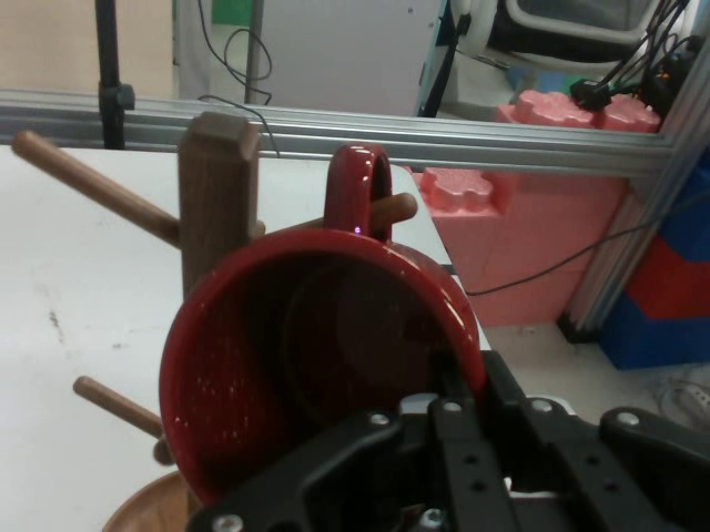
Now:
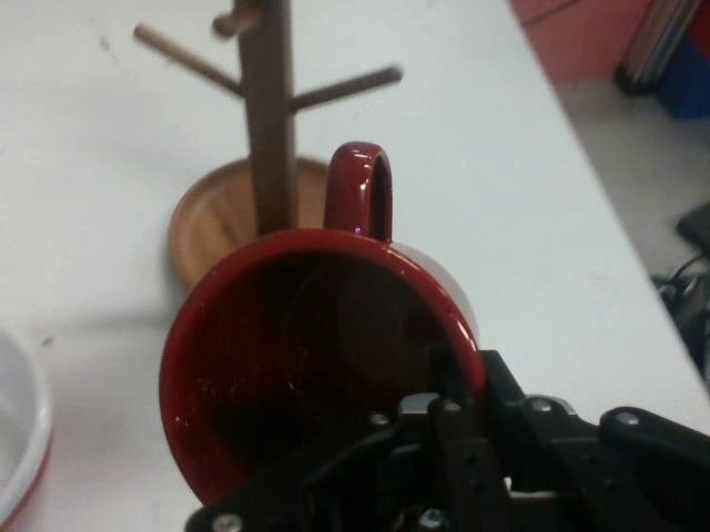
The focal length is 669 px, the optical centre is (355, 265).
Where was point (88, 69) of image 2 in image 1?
[31, 346]
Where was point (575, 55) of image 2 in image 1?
[521, 302]
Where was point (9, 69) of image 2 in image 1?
out of view
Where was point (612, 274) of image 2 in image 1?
out of view
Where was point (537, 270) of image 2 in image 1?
out of view
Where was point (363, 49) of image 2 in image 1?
hidden
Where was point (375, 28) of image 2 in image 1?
hidden
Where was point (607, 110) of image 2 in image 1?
[553, 354]
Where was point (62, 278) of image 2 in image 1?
out of view
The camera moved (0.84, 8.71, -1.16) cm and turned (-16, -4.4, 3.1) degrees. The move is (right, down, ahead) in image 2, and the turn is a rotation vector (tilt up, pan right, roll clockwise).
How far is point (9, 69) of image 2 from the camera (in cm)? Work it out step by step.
Match in image 1: out of view, so can't triangulate
Estimated depth ≈ 55.5 cm
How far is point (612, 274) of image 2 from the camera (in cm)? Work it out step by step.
Match in image 1: out of view, so can't triangulate
Estimated depth ≈ 47.3 cm
